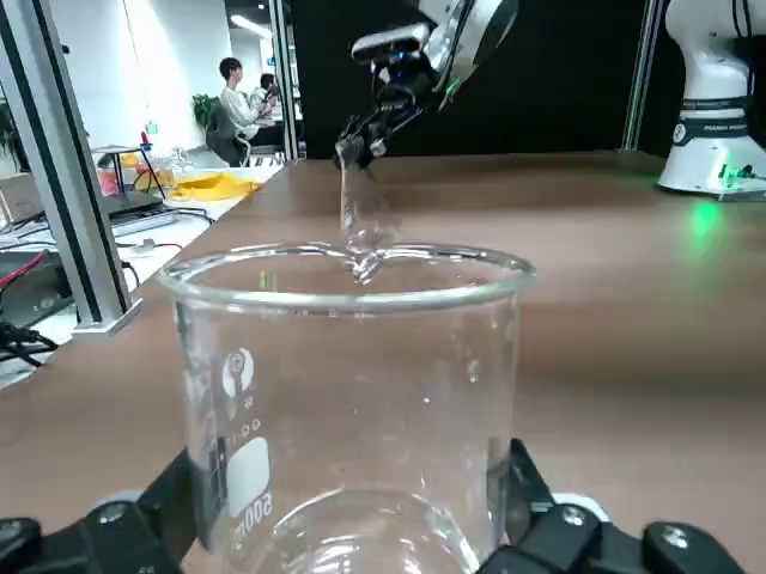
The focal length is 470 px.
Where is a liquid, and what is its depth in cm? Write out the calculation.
Pixel: (344, 531)
Endpoints: (273, 532), (459, 532)
Size in pixels = 459 - 273 = 186 px
True size: about 5.7 cm
Distance from the camera = focal length * true size / size in pixels = 470 * 5.7 / 186 = 14.4 cm
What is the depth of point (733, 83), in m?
0.867
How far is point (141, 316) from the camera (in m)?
0.523
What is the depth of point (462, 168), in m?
1.344
